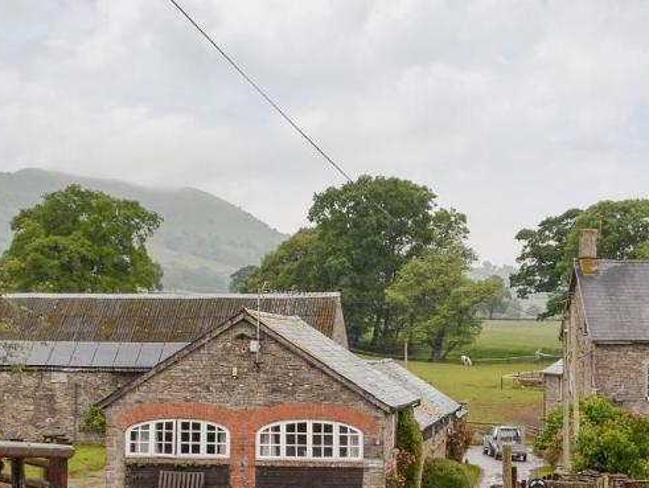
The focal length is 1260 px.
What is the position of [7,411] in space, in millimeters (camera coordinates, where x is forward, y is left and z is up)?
(54705, 13528, -7177)

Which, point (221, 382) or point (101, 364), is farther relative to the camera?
point (101, 364)

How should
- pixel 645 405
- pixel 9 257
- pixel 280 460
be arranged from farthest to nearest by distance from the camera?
pixel 9 257
pixel 645 405
pixel 280 460

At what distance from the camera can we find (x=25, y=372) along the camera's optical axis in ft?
180

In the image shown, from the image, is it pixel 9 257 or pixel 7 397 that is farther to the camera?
pixel 9 257

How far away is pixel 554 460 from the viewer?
162ft

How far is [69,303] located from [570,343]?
23630 millimetres

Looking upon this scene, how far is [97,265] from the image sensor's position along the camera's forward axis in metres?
77.8

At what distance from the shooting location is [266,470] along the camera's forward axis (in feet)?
124

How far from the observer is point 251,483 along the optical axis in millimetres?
37603

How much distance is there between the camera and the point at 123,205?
264 ft

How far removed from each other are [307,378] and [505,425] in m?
36.2

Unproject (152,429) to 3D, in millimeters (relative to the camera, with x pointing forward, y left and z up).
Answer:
(38530, 5178, -5598)

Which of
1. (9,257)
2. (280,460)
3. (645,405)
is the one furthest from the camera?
(9,257)

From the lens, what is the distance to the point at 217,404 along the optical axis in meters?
37.9

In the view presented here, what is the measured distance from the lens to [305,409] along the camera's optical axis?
37304mm

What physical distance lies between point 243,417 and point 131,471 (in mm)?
4078

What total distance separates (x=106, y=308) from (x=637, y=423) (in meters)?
26.6

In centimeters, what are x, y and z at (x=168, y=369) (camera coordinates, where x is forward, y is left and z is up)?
(3850, 470, -380)

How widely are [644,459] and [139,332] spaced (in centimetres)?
2469

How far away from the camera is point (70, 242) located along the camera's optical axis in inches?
2984

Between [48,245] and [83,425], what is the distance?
74.3 ft
